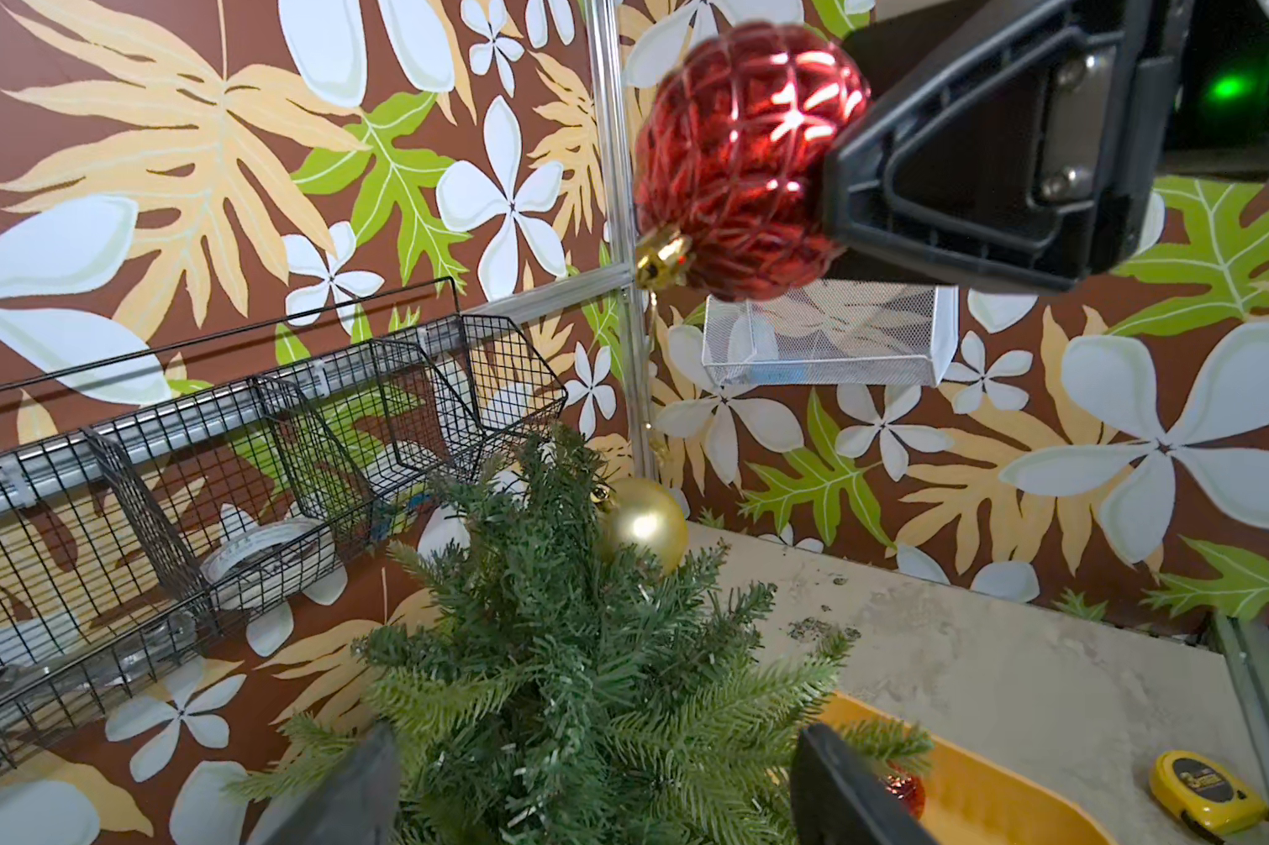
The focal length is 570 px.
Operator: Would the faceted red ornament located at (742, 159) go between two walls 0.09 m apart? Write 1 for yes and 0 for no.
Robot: 1
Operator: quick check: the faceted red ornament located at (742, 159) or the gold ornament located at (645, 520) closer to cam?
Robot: faceted red ornament
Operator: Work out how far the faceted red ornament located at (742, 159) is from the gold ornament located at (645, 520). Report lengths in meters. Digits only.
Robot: 0.201
